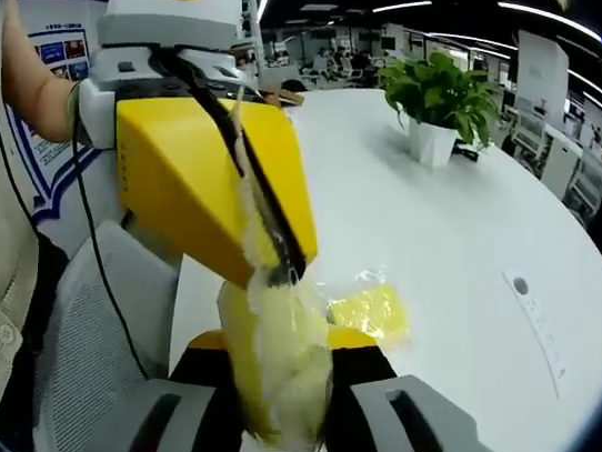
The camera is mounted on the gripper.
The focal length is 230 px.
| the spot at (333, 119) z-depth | 945 mm |
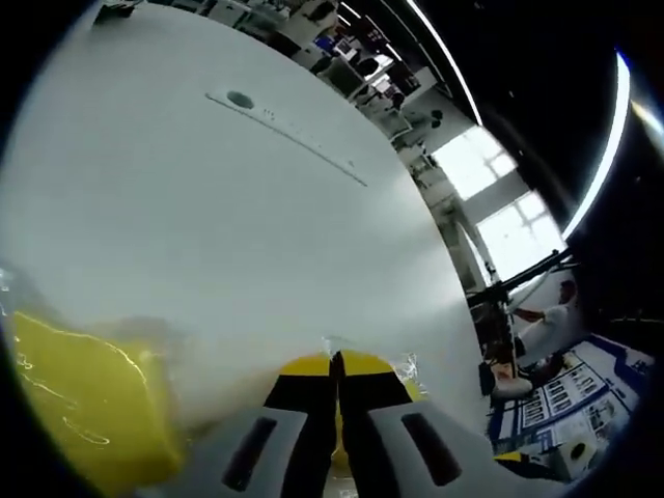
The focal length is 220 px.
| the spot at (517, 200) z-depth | 3391 mm |
